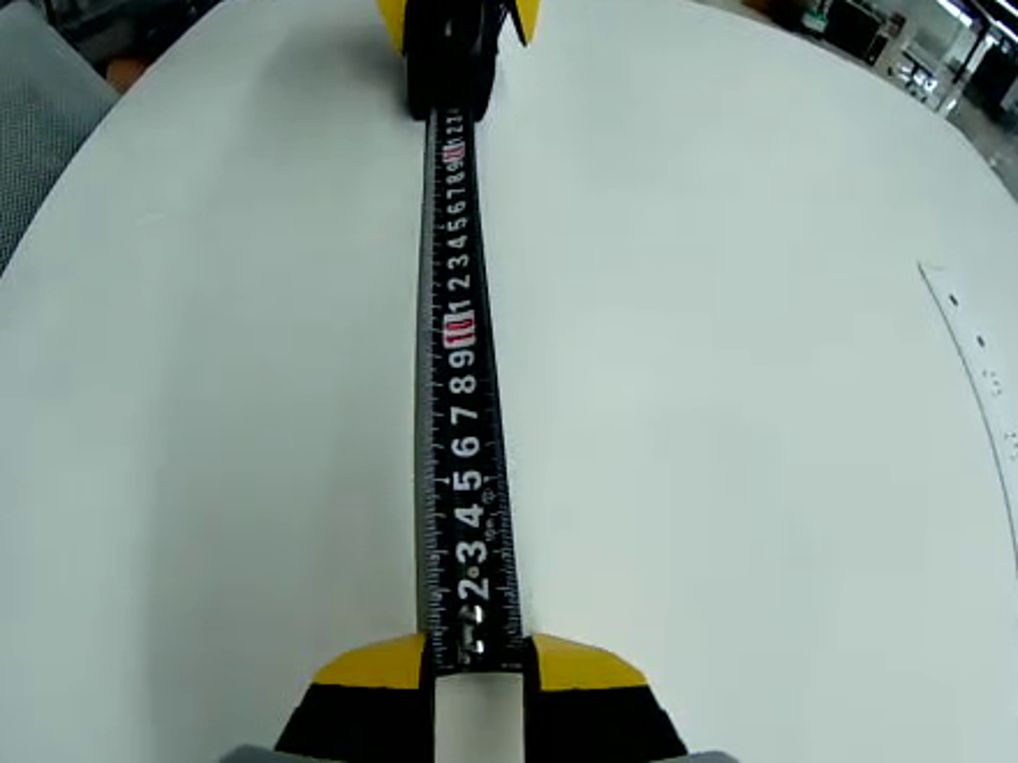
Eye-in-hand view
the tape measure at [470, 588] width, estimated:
2.5 centimeters.
